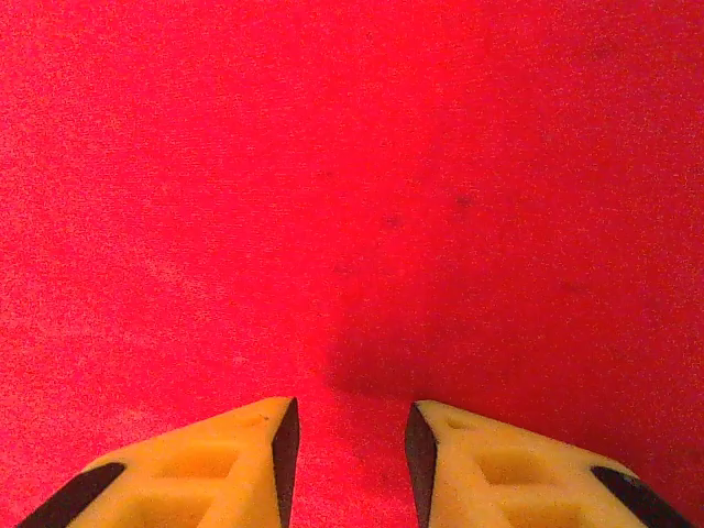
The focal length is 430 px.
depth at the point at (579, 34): 0.061 metres.
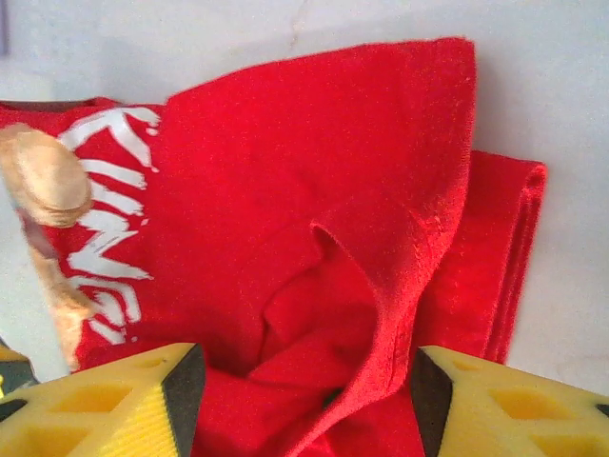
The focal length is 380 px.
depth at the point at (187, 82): 0.206 metres.
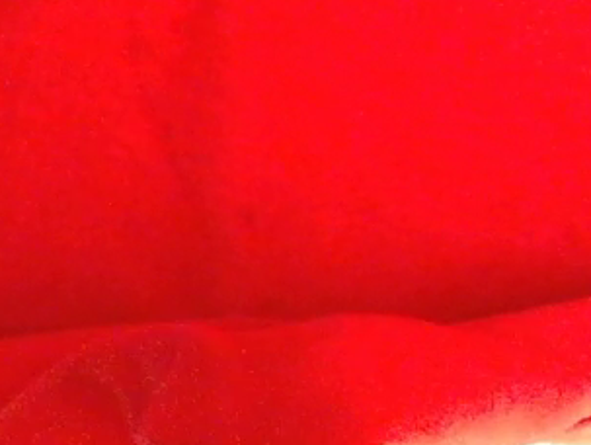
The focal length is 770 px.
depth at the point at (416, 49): 0.248 metres.
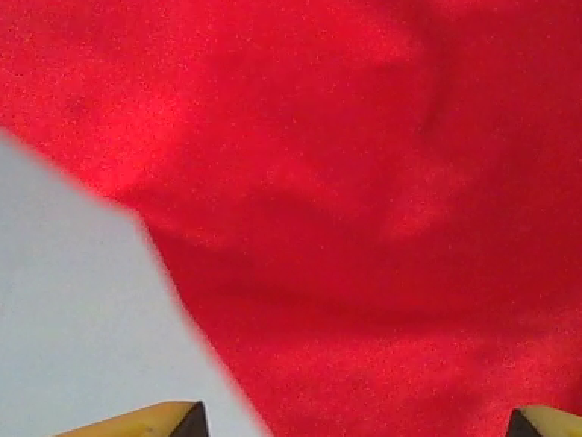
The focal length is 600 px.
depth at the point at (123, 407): 0.270 metres.
